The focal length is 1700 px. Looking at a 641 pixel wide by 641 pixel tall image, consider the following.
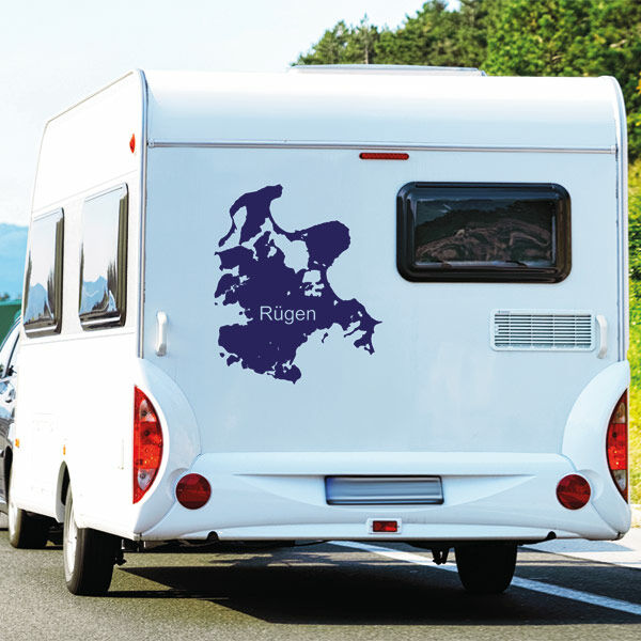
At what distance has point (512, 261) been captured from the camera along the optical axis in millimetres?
9188

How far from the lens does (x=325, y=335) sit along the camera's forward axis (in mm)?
9070

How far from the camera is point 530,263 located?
9.18 metres

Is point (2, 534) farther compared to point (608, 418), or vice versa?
point (2, 534)

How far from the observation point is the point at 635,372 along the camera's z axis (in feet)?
70.7

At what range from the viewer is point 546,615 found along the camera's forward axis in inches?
378

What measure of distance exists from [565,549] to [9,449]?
4.43 meters

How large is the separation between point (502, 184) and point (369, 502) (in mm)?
1868

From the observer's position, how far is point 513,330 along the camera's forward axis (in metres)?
9.18

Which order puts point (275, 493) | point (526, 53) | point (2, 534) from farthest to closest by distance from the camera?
point (526, 53)
point (2, 534)
point (275, 493)

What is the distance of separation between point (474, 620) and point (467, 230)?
216 cm

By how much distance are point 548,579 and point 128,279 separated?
3.87m

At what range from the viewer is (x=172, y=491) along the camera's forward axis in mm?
8828

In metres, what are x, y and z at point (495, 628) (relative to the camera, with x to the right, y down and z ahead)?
(0.93, 1.64, 9.05)

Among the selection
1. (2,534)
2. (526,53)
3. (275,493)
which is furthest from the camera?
(526,53)

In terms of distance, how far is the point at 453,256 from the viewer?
9.17m

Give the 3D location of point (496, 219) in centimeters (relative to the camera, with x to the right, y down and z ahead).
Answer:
(95, -55, 920)

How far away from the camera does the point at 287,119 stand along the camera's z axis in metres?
9.16

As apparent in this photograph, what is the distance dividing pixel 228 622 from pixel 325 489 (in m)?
1.00

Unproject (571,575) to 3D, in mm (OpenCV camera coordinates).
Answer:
(1705, 1734, 11555)

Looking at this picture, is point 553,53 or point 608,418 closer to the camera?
point 608,418

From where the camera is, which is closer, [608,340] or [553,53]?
[608,340]

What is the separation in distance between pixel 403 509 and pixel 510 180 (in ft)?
6.14
